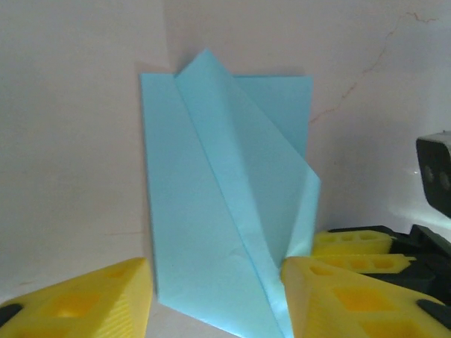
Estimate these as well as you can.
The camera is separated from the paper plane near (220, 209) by 14.3 cm.
